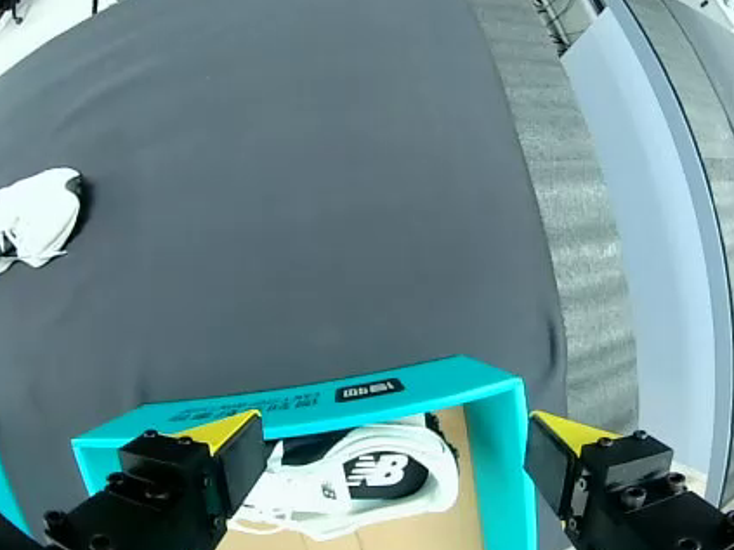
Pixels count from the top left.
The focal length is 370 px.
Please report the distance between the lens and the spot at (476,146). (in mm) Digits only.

401

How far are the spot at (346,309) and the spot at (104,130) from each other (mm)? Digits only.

409

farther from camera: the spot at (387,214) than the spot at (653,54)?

No

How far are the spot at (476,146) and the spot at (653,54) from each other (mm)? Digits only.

544

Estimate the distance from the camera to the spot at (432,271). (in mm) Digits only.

383

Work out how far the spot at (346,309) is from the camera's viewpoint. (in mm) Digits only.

373

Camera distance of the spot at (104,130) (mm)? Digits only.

376

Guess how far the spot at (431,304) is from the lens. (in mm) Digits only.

379

